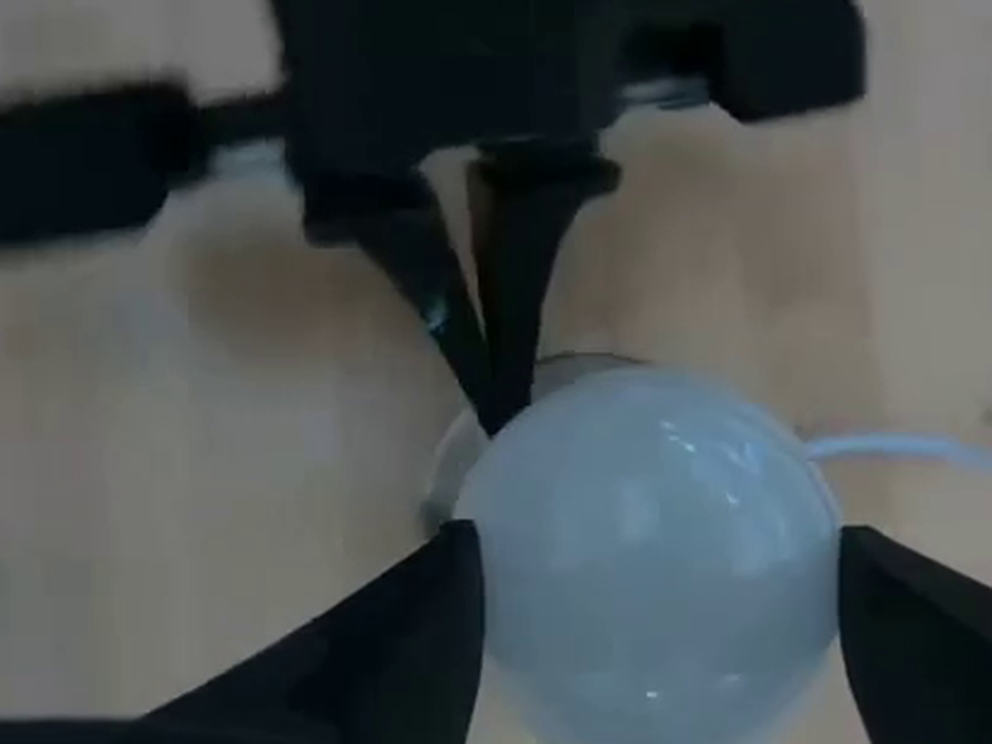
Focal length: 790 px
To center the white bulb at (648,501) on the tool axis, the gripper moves 1 mm to the left and 9 mm up.
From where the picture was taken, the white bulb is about 103 mm away.
